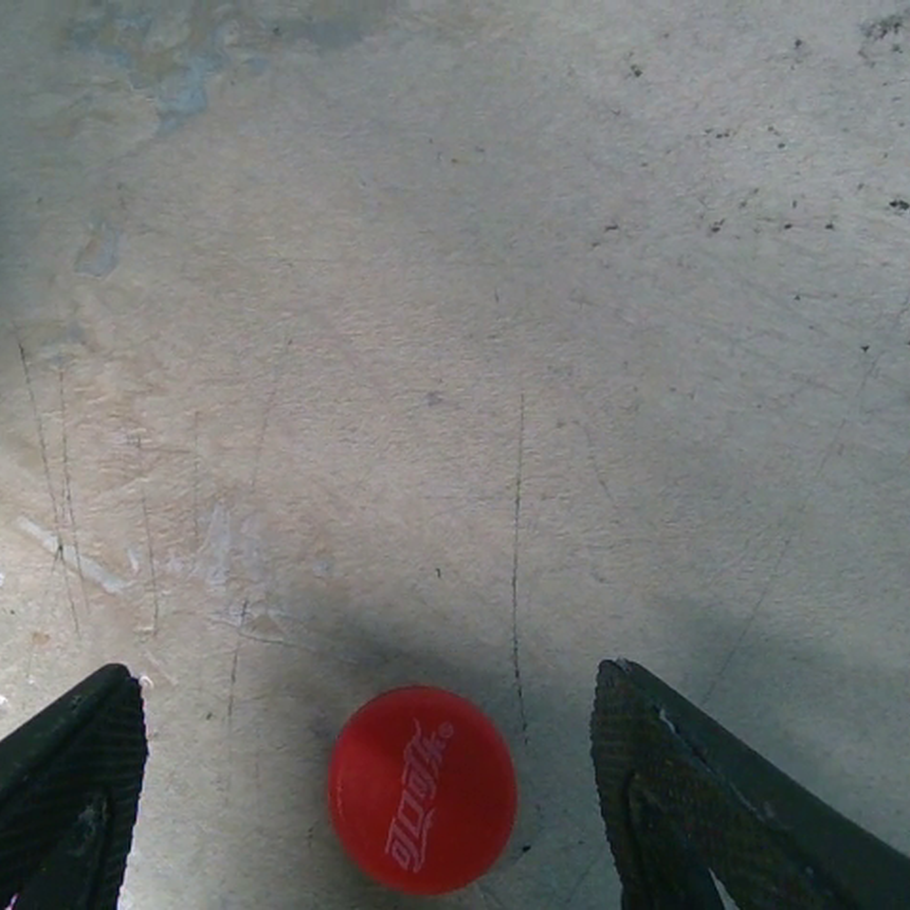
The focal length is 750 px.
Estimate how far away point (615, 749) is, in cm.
8.8
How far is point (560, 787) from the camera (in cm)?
12.1
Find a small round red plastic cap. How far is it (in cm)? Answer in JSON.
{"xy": [423, 791], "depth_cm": 11.4}
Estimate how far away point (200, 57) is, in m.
0.17
